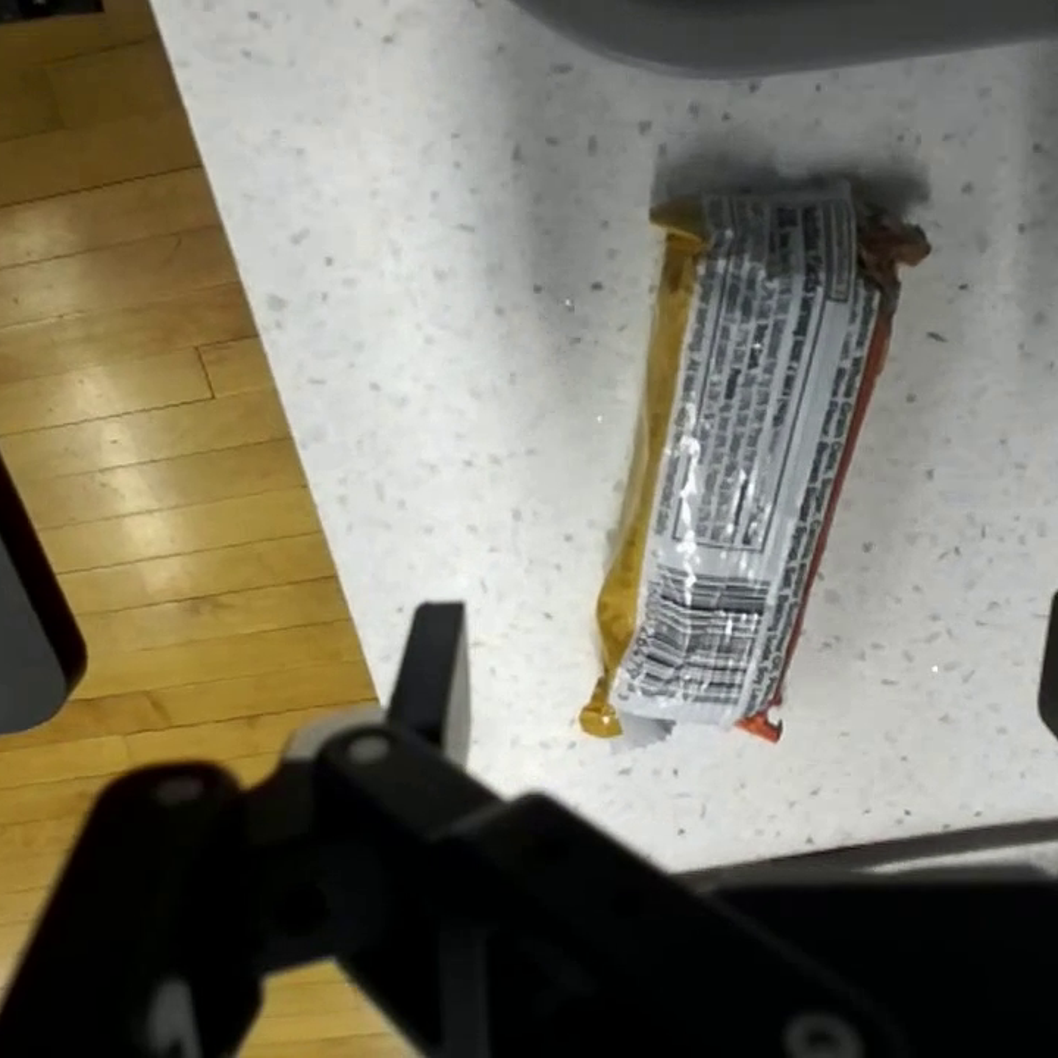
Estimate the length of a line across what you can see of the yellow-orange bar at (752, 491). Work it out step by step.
True size: about 11.2 cm
Endpoints: (719, 725), (796, 182)
Size in the image = sqrt((796 - 719)^2 + (725 - 182)^2) = 548 px
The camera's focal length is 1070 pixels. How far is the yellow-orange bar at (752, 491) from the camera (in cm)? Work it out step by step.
Distance from the camera = focal length * true size / size in the image = 1070 * 11.2 / 548 = 21.9 cm
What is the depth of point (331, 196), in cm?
20.9
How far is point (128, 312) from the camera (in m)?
1.13
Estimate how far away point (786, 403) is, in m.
0.20
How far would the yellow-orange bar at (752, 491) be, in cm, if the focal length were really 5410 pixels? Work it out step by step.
Distance from the camera = focal length * true size / size in the image = 5410 * 11.2 / 548 = 110.6 cm
